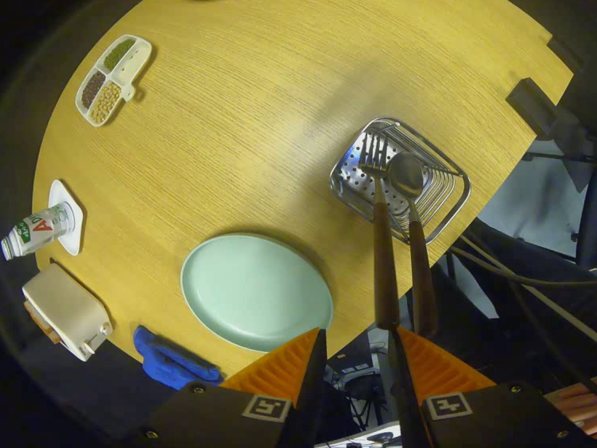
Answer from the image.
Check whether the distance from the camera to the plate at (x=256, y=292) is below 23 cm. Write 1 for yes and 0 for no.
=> 0
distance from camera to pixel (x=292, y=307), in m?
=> 0.328
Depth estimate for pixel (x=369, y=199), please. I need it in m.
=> 0.262
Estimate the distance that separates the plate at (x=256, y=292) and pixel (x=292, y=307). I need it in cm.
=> 5.2
